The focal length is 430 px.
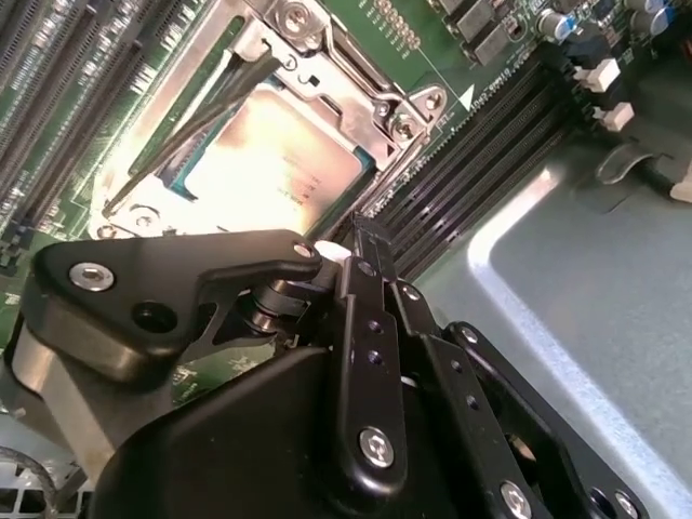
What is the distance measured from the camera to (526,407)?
9.7 cm

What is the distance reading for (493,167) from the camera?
0.159m

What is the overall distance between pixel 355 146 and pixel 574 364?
0.331 ft

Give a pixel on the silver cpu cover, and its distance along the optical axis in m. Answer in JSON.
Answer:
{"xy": [389, 114], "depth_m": 0.127}

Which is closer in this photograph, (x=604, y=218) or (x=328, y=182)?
(x=328, y=182)

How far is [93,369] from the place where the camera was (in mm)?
64

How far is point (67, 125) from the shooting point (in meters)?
0.104

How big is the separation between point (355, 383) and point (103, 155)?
0.090 m

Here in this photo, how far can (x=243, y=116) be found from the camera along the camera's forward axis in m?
0.112

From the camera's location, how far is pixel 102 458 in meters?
0.060

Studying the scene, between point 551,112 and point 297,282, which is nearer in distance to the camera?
point 297,282

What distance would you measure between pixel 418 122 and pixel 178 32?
0.072 m

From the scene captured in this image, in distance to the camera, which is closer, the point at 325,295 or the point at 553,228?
the point at 325,295

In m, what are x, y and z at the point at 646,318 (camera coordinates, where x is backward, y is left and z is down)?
(-0.133, -0.094, 0.019)

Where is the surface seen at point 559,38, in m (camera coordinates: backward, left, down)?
(-0.126, -0.064, -0.066)

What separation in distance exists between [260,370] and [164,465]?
2.5 centimetres

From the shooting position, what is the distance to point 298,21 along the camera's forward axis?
0.104m

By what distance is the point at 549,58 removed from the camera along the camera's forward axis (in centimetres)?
13.1
